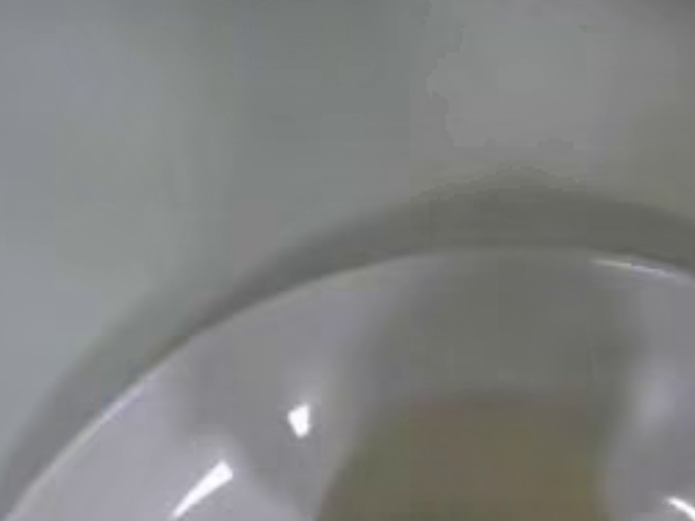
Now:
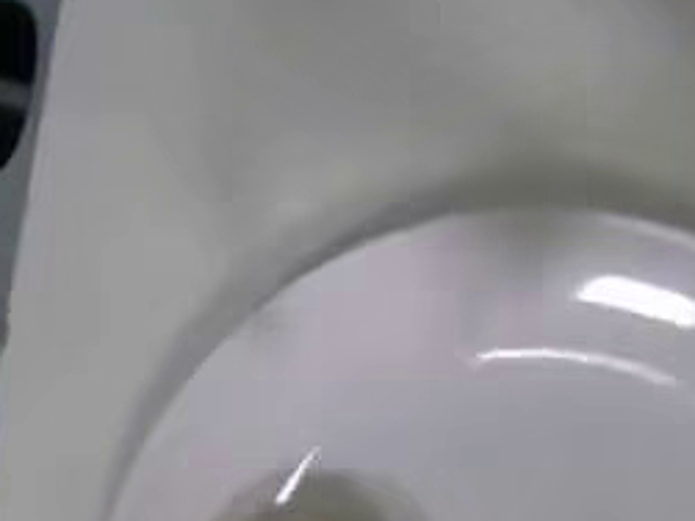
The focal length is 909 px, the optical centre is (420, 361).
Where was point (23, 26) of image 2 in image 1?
out of view
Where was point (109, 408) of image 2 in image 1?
out of view
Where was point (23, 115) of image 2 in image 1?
out of view
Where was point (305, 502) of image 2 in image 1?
out of view
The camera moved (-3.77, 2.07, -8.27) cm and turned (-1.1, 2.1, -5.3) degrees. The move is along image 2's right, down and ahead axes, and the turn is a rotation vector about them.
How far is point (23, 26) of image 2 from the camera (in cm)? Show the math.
Match in image 1: out of view, so can't triangulate
Depth by eye ≈ 84.4 cm
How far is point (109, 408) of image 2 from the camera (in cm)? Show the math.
Match in image 1: out of view, so can't triangulate
Depth by eye ≈ 33.4 cm
